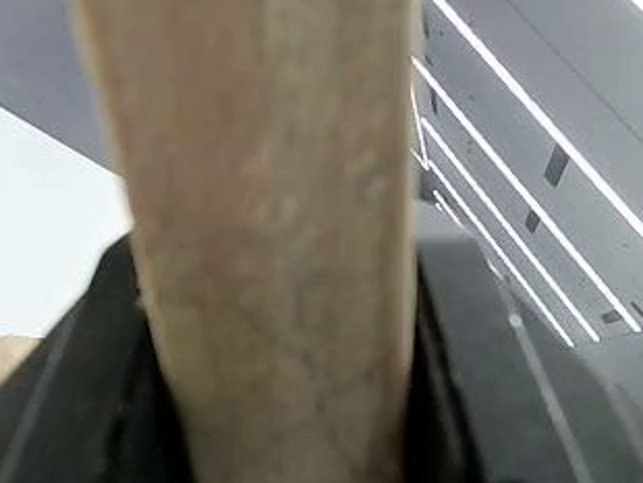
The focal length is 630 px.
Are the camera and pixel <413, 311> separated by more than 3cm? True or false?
True

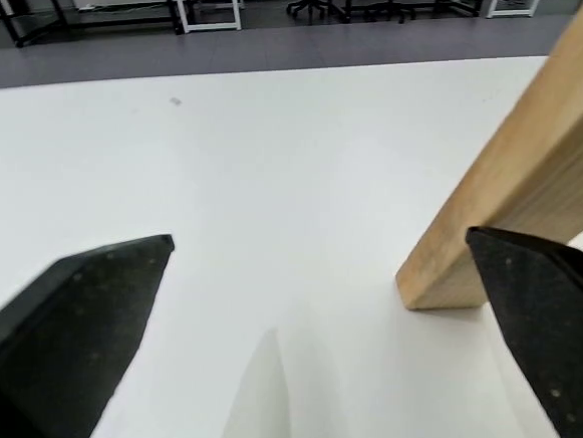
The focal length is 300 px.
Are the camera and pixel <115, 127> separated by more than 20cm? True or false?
True

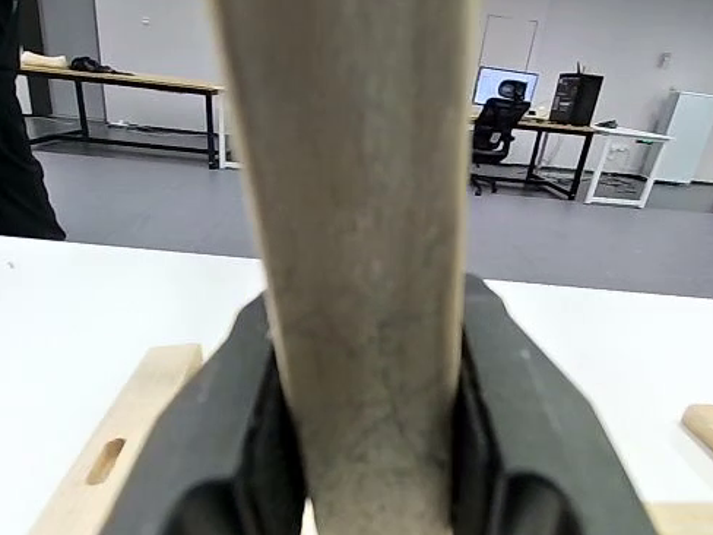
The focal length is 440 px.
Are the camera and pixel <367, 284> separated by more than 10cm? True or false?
False

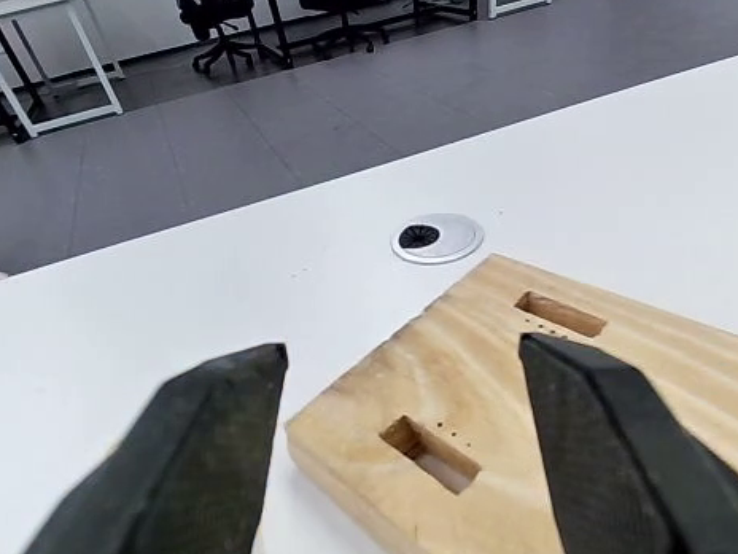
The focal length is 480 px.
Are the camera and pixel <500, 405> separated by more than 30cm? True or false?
False

